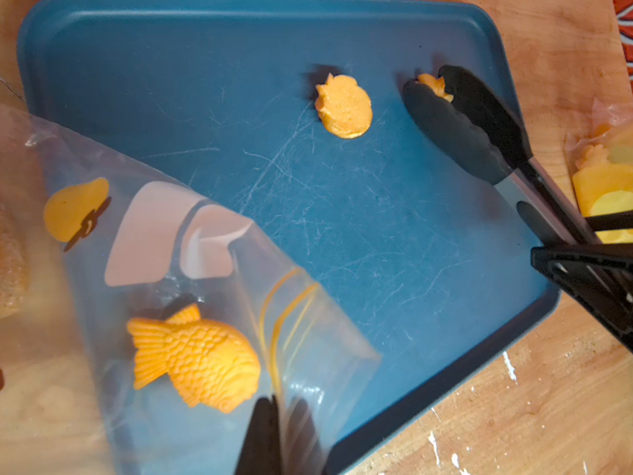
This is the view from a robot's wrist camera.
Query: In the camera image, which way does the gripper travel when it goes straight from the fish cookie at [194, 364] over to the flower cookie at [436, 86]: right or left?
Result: right
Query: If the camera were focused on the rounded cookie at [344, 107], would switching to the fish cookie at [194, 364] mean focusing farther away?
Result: no
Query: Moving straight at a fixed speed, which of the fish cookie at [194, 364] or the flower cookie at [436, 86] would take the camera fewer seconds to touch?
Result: the fish cookie
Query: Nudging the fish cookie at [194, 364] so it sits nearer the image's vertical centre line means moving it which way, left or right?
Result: right
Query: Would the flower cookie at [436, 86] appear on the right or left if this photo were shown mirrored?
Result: left
